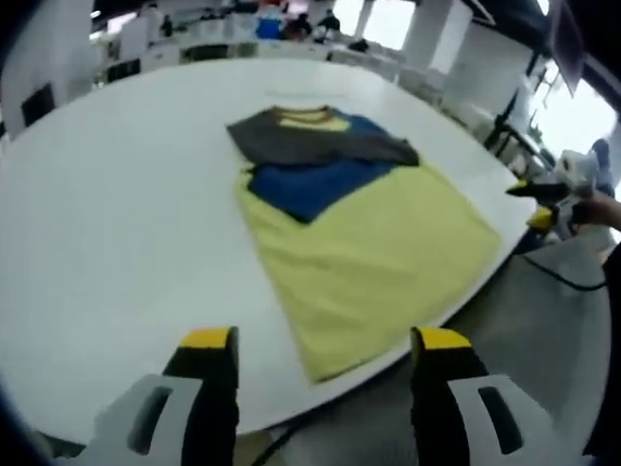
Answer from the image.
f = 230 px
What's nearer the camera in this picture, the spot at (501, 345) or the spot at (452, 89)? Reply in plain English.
Looks like the spot at (501, 345).
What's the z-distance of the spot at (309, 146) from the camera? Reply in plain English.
The camera is 0.336 m from the spot at (309, 146).
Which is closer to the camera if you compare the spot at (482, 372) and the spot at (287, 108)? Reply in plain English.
It's the spot at (482, 372).
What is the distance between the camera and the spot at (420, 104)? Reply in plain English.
Approximately 0.761 m.
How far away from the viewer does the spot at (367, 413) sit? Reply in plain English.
0.140 m from the camera.
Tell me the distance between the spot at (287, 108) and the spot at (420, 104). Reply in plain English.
0.656 m or so.
